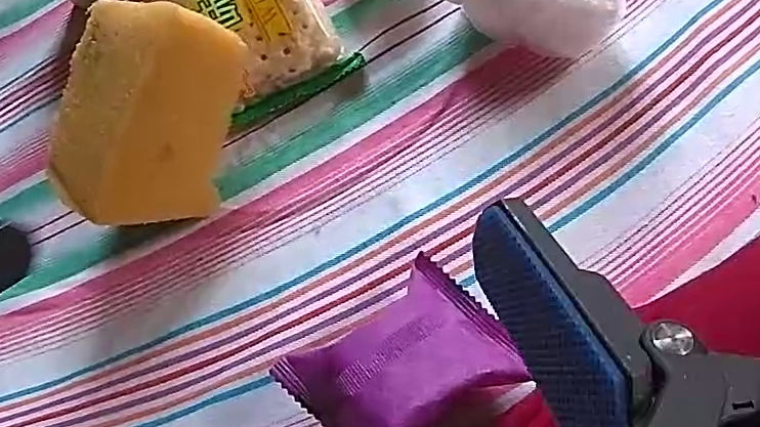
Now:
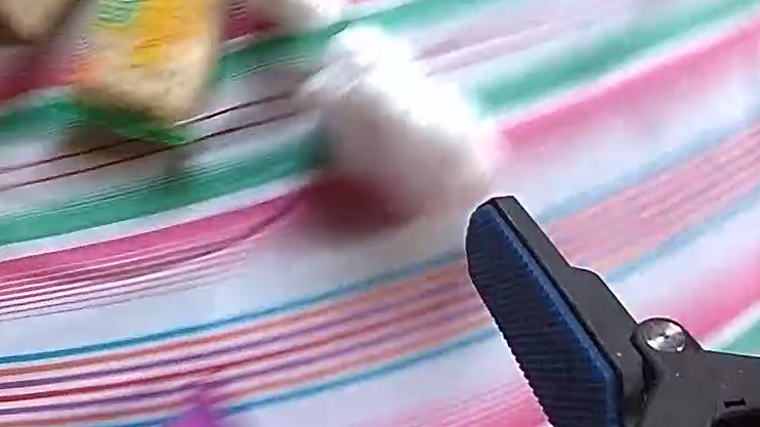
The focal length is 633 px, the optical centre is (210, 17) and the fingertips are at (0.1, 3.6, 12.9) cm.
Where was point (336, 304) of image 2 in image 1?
[525, 160]
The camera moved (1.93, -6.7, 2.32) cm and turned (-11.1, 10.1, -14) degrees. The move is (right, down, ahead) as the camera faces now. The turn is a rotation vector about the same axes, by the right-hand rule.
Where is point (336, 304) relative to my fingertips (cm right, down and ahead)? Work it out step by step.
In image 1: (525, 160)
Lens distortion: significant, but it mostly cancels in the depth
Corrected for the turn = (525, 160) rotated by (11.1, -10.1, 14) degrees = (364, 83)
Disparity in y = 83 - 304 = -221 px
Pixels from centre = 83 - 17 = 66 px
Depth = (focal length * move down - pixels from centre * move ahead) / disparity = (633 * (-6.7) - 66 * 2.32) / (-221) = (-4241.1 - 153.12) / (-221) = -4394.22 / (-221) = 19.9 cm
Right of the camera ≈ 4.3 cm
Down from the camera ≈ 9.9 cm
From the fingertips = (right, down, depth) - fingertips = (4.3, 9.9, 19.9) - (0.1, 3.6, 12.9) = (4.2, 6.3, 7.0) cm
Between the fingers? no
